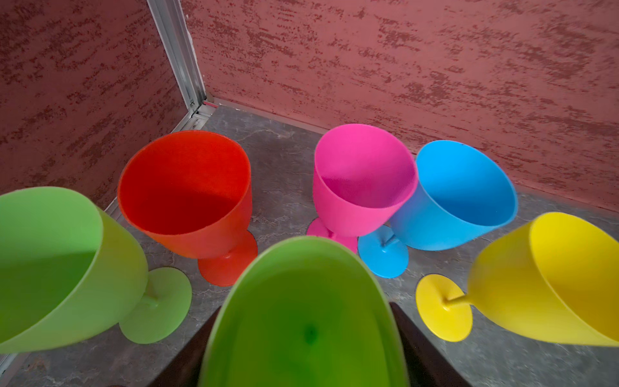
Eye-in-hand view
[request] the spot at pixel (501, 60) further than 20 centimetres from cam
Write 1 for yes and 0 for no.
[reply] 1
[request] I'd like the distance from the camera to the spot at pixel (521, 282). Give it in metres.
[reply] About 0.156 metres from the camera.
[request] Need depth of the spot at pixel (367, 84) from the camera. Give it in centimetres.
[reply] Looks like 36.4 centimetres.
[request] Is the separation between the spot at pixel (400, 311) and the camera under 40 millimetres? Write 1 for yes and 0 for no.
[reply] 0
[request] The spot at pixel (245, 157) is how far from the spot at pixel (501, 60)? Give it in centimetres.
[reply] Around 36.0 centimetres, point to point.
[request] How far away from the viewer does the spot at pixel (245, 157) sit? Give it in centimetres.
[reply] The depth is 16.5 centimetres.
